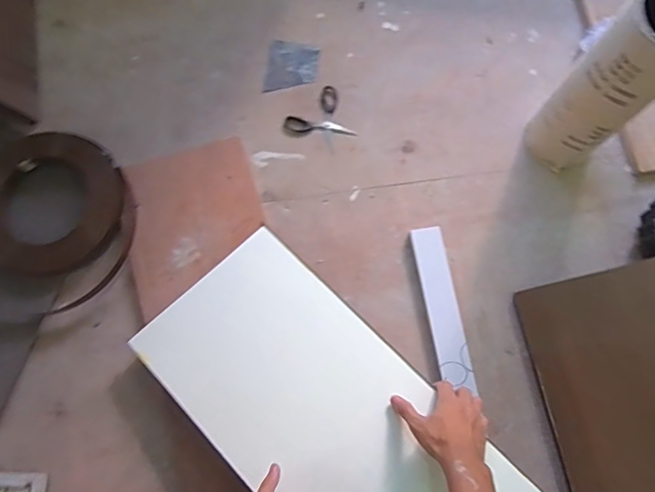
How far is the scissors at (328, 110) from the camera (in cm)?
89.2
